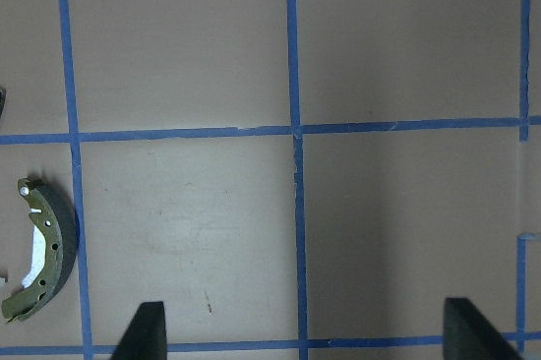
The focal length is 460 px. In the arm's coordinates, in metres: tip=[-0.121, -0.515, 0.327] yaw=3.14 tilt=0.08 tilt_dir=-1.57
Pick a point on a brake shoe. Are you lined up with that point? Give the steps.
Brake shoe: at (44, 248)
Where the gripper would land: (280, 187)
Error right in the image ~ -0.255 m
Error up in the image ~ -0.059 m
Image right, in the arm's axes = (cos(yaw), sin(yaw)) = (cos(3.14), sin(3.14)) = (-1.000, 0.002)
Image up, in the arm's axes = (-sin(yaw), cos(yaw)) = (-0.002, -1.000)
Move = error right * image right + error up * image up = -0.255 * (-1.000, 0.002) + (-0.059) * (-0.002, -1.000) = (0.255, 0.058) m
Goal = tip + move = (-0.121, -0.515) + (0.255, 0.058) = (0.134, -0.457) m
Length of the move = sqrt(0.255**2 + 0.058**2) = 0.262 m
Lined up (within 0.02 m)? 0.262 >= 0.02, so no
